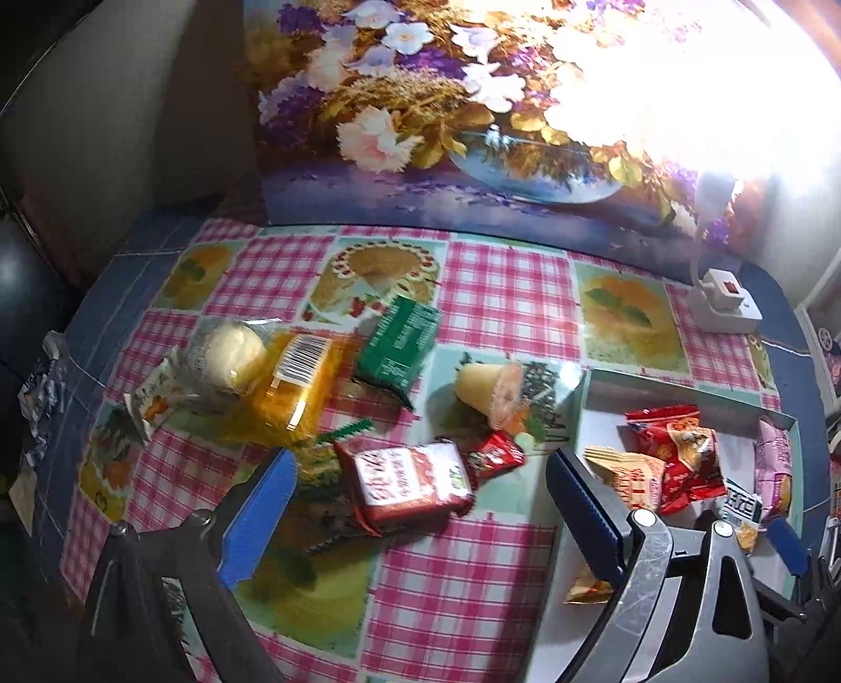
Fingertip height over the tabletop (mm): 83
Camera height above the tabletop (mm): 213
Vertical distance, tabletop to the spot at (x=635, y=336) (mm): 0
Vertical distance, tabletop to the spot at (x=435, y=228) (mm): 0
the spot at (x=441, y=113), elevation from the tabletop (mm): 122
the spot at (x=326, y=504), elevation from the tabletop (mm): 21
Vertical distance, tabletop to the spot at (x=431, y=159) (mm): 75
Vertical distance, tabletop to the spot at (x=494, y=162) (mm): 78
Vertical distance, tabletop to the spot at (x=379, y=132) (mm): 102
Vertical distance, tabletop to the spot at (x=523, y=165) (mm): 79
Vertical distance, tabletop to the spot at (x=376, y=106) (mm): 130
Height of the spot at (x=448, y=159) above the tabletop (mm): 76
